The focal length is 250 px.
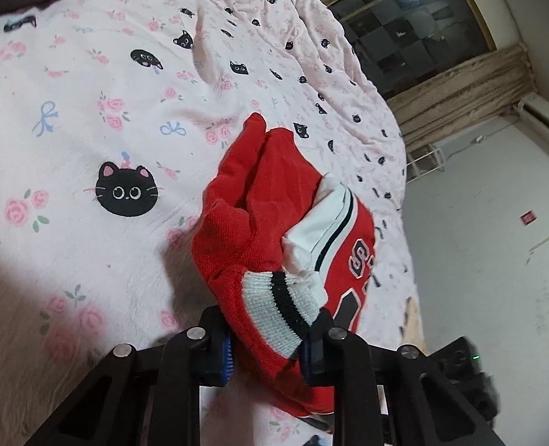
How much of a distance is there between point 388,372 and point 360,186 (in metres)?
0.494

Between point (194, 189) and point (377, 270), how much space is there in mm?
348

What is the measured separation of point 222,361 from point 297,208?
0.120m

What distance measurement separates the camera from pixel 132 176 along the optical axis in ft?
0.335

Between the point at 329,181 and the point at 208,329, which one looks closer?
the point at 208,329

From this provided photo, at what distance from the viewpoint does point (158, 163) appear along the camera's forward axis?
0.124 m

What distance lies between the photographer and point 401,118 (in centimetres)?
175.7

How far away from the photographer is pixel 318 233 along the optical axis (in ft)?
0.540

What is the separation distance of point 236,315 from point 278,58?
59.5 centimetres

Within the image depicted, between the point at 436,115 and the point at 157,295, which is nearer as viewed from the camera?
the point at 157,295

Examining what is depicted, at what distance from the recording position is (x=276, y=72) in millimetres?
419

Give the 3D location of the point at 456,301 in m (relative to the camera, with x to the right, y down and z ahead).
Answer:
(1.080, 0.454, 1.097)

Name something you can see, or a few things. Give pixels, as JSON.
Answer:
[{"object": "dark window", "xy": [418, 31]}]

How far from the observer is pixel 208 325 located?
8.5cm

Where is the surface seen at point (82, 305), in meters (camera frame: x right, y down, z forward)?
(-0.068, 0.030, 0.064)

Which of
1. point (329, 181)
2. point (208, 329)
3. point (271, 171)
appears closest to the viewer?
point (208, 329)

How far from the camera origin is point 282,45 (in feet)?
1.796

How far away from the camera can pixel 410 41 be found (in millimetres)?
1351
